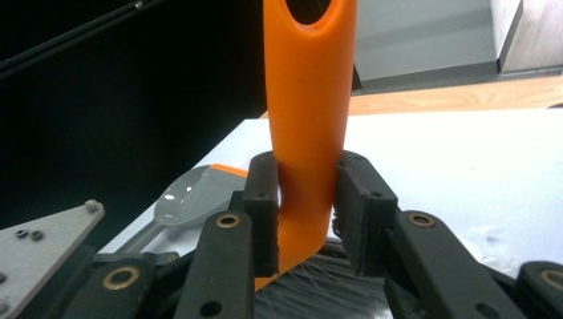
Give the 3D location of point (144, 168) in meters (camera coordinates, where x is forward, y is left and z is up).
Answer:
(0.817, 0.388, -0.026)

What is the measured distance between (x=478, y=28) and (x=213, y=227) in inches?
61.82

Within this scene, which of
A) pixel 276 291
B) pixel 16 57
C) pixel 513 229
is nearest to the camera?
pixel 513 229

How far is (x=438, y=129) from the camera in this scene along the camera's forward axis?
0.345 meters

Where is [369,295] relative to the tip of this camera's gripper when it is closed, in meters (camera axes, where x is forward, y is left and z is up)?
(0.118, -0.062, -0.103)

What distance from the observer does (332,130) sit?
3.49 inches

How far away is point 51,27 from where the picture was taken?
0.663m

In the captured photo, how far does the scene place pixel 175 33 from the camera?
853 millimetres

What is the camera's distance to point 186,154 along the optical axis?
90.2cm

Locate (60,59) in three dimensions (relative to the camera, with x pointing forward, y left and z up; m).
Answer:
(0.672, 0.518, 0.234)

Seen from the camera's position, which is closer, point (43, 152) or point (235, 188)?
point (235, 188)

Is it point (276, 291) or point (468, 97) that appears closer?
point (276, 291)

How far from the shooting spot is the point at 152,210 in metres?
0.540

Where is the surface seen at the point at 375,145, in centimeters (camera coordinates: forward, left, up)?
(37.8, -12.3, 1.8)

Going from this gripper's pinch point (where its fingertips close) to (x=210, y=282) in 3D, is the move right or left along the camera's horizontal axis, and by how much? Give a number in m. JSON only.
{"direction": "left", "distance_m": 0.021}

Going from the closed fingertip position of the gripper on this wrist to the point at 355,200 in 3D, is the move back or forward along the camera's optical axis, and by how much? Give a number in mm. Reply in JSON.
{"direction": "back", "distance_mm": 32}

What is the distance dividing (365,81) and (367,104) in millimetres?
1265

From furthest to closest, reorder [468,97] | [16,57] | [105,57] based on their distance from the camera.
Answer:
[105,57] > [16,57] > [468,97]

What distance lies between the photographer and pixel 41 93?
0.655 m

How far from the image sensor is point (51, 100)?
2.187ft

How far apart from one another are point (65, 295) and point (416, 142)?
351 millimetres

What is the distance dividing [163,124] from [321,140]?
2.764 ft

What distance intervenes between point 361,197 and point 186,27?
950 mm

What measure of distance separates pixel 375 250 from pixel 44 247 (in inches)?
6.20

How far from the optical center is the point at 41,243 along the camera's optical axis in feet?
0.467

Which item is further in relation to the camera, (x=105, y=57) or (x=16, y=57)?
(x=105, y=57)

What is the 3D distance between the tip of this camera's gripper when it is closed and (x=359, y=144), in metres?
0.302
